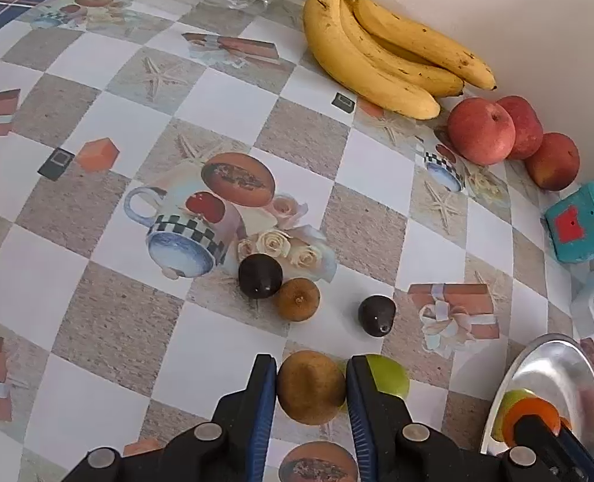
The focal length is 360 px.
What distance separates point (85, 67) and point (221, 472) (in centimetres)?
30.8

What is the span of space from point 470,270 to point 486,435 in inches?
5.56

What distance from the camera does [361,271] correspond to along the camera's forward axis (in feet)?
0.810

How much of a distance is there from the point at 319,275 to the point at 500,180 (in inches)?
10.37

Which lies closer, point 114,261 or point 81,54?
point 114,261

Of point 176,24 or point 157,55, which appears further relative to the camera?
point 176,24

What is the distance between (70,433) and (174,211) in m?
0.152

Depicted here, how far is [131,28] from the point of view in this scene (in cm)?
26.9

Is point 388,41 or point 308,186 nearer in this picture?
point 308,186

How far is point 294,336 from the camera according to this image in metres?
0.215

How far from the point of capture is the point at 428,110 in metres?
0.312

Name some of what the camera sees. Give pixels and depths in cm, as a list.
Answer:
- kiwi (310, 386): 11.0 cm

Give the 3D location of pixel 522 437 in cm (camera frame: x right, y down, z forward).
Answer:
(11.4, 9.6, 13.2)

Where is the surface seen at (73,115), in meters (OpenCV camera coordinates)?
(-0.169, -0.099, 0.220)

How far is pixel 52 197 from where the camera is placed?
0.196 meters

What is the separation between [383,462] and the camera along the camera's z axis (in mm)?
64

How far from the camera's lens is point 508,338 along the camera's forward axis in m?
0.271

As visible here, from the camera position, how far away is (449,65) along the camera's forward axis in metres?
0.322
